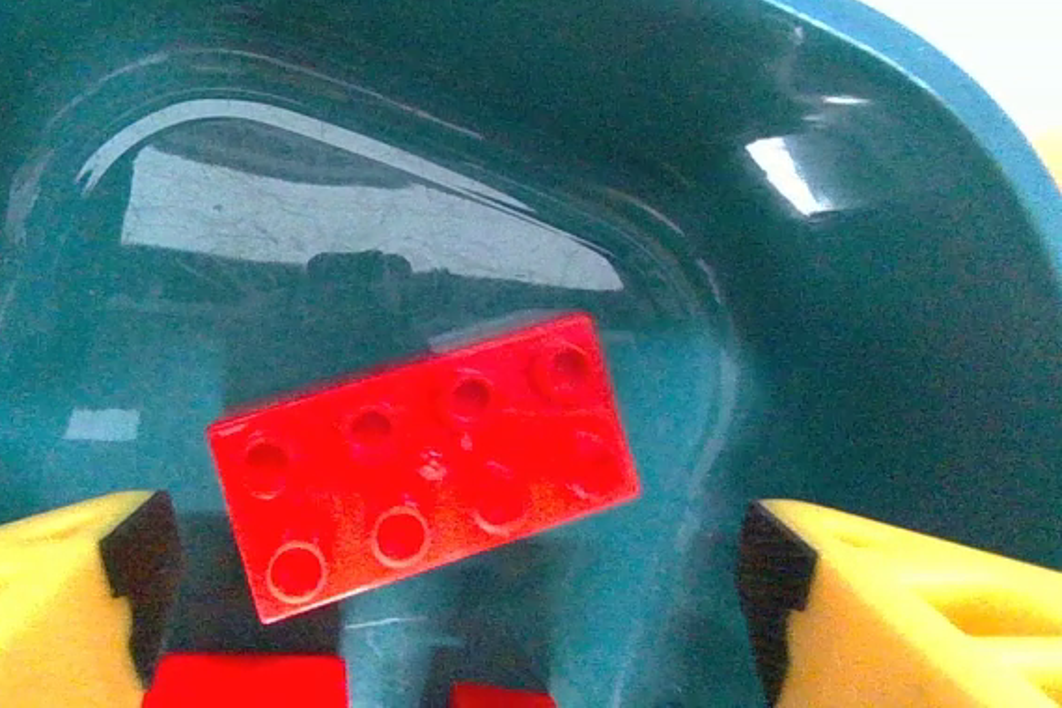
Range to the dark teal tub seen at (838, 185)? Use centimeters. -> 10.1 cm or so.
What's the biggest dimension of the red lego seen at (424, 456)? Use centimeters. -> Somewhere around 6.3 cm.
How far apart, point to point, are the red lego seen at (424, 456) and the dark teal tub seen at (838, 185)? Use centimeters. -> Around 7.2 cm.
